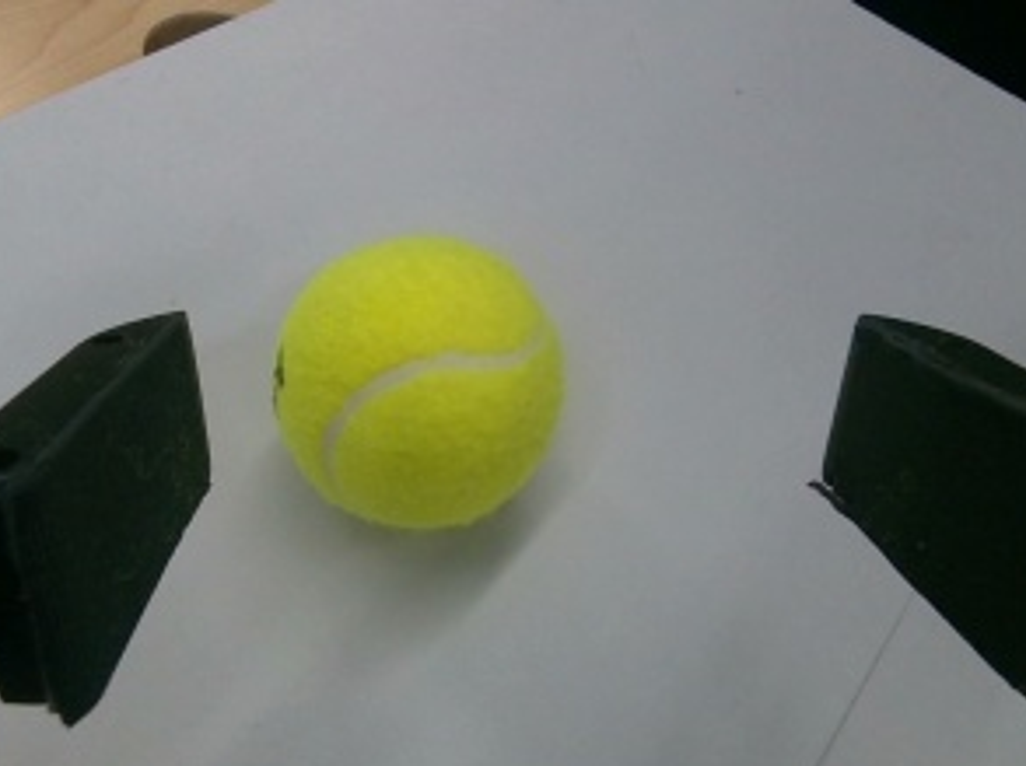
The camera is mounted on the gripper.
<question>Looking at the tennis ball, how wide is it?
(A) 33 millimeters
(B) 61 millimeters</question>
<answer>B</answer>
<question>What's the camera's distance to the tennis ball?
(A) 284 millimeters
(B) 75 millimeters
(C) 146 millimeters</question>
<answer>C</answer>
